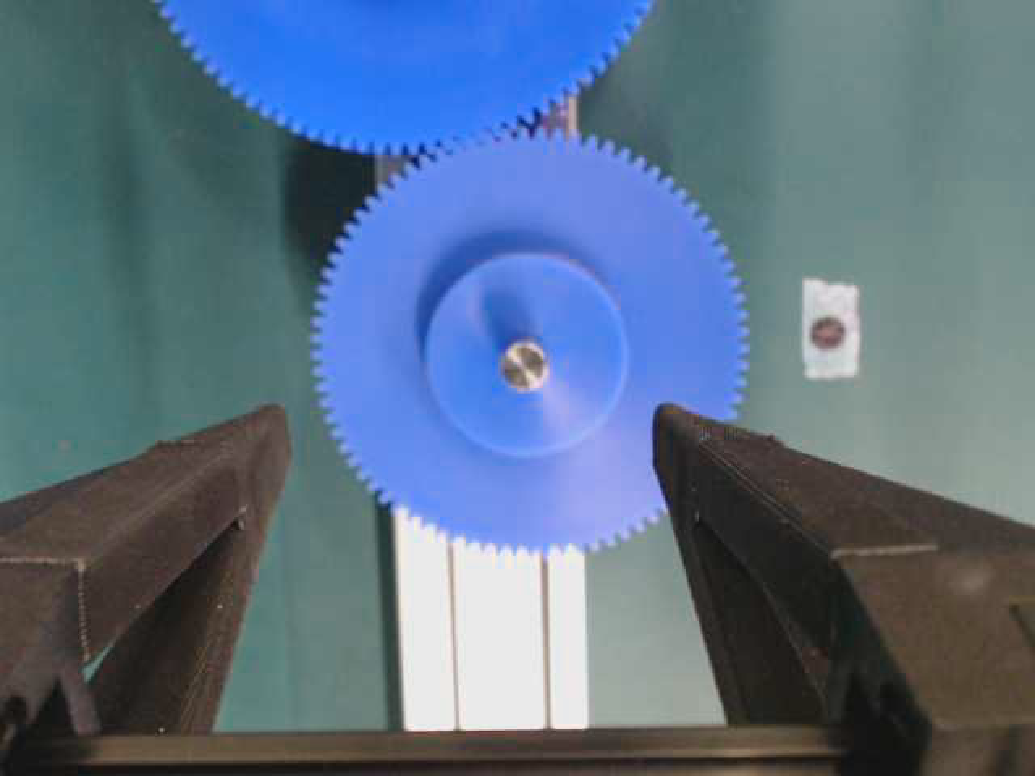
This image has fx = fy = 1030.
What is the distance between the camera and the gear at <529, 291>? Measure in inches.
roughly 10.8in
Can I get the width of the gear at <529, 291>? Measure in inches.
roughly 4.7in
